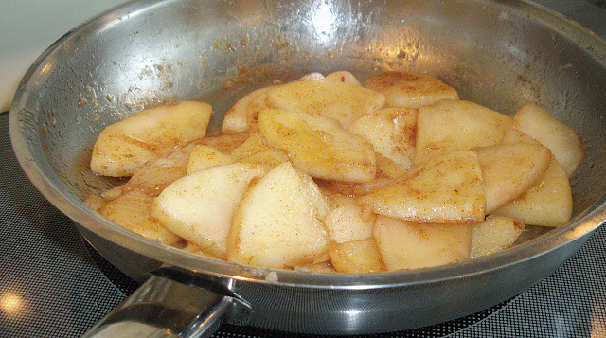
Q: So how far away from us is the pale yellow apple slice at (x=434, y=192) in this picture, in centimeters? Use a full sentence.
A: The camera sees the pale yellow apple slice at (x=434, y=192) at a depth of 32.9 cm.
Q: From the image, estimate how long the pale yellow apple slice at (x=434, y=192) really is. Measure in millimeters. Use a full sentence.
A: The object referred to as the pale yellow apple slice at (x=434, y=192) is roughly 54 mm long.
